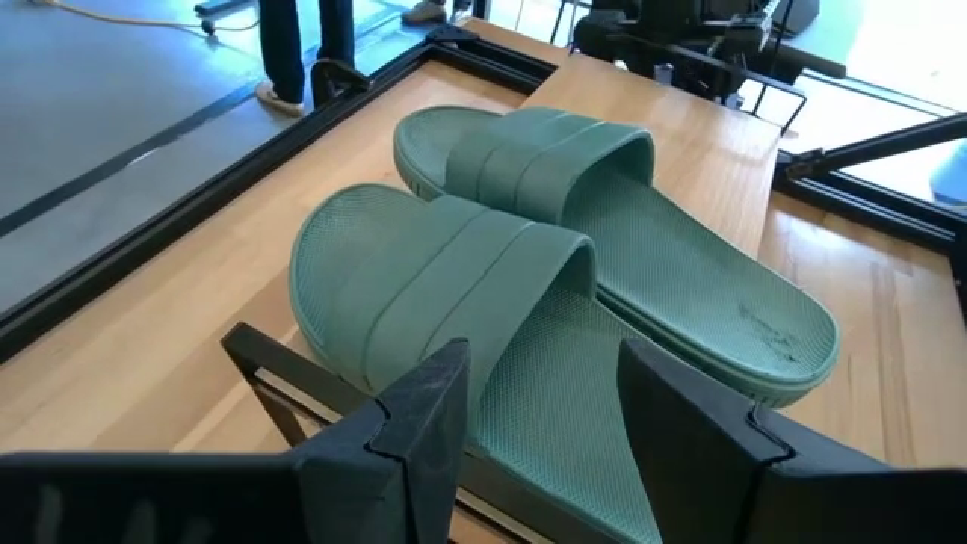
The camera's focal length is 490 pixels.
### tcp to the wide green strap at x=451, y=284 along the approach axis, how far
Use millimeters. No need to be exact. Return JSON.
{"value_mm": 76}

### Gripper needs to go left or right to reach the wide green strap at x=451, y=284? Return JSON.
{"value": "left"}

